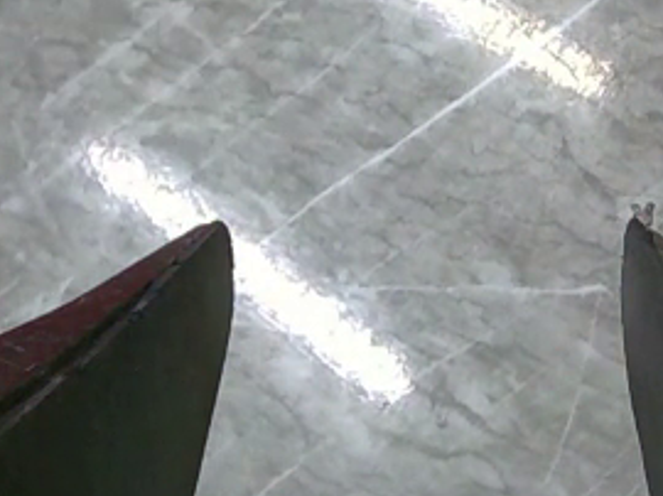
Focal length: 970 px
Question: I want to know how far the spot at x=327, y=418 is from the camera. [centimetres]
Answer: 36.3 cm

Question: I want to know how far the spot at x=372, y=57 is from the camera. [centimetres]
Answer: 36.0 cm

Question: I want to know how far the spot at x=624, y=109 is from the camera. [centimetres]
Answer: 32.2 cm

